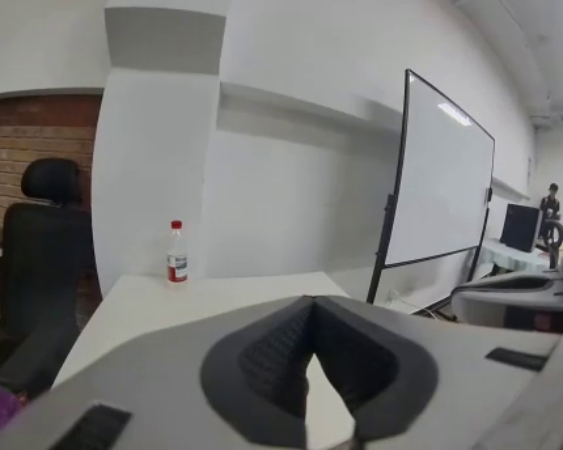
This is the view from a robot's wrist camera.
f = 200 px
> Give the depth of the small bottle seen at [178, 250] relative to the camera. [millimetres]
I'd say 582 millimetres.
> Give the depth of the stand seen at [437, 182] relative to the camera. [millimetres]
I'd say 759 millimetres.
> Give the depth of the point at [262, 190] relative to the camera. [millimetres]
I'd say 822 millimetres.
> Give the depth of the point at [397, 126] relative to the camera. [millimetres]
I'd say 791 millimetres.
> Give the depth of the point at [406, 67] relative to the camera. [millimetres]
I'd say 723 millimetres.
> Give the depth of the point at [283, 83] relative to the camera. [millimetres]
I'd say 595 millimetres.
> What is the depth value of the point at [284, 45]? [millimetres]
Roughly 551 millimetres from the viewpoint.
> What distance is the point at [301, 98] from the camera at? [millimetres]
630 millimetres.
